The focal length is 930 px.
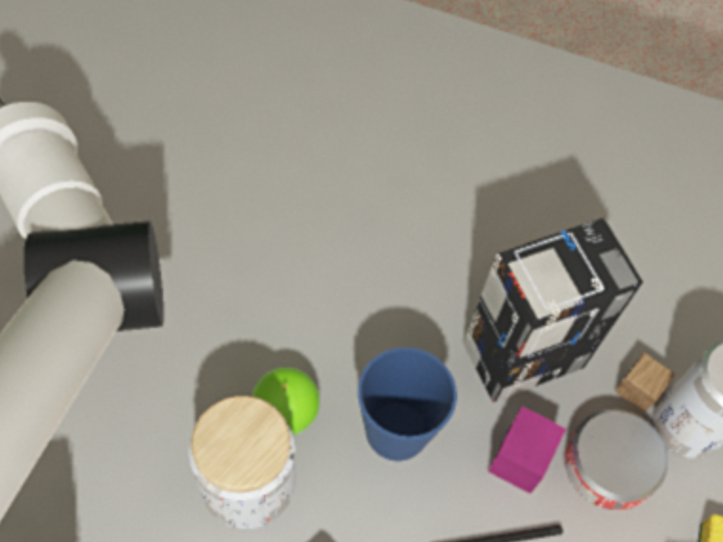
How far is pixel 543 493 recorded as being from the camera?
0.814m

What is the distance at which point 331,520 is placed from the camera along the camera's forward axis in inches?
31.14

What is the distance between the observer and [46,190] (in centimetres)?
70.7

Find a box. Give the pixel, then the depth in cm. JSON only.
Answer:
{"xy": [549, 307], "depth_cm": 71.2}

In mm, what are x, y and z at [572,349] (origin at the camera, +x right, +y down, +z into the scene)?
(183, 69, 809)

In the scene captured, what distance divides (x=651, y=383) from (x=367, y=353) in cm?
26.0

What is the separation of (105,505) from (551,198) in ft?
1.739

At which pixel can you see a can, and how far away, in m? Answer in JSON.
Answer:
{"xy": [615, 459], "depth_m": 0.796}

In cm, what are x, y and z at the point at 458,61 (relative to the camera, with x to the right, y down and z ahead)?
(10.8, -23.2, 105.3)

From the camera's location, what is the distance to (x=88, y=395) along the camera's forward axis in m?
0.834

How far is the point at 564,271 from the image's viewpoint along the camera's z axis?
2.390 feet

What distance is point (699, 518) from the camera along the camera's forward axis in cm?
81.1

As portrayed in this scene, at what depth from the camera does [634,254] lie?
942mm

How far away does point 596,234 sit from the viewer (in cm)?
74.8
